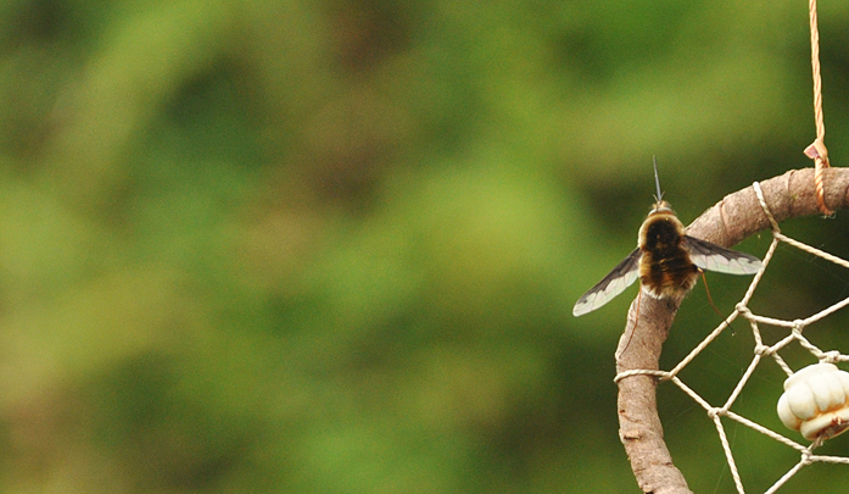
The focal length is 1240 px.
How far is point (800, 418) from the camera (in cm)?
14.9
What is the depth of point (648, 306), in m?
0.16
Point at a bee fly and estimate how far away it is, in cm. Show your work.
Position in the image: (665, 261)
Opposite edges: (577, 300), (758, 259)
Size in pixels = sqrt((758 - 577)^2 + (300 - 259)^2) = 186 px
Physical size: about 2.3 cm
Depth = focal length * physical size / size in pixels = 1240 * 2.3 / 186 = 15.3 cm
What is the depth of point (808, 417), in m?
0.15
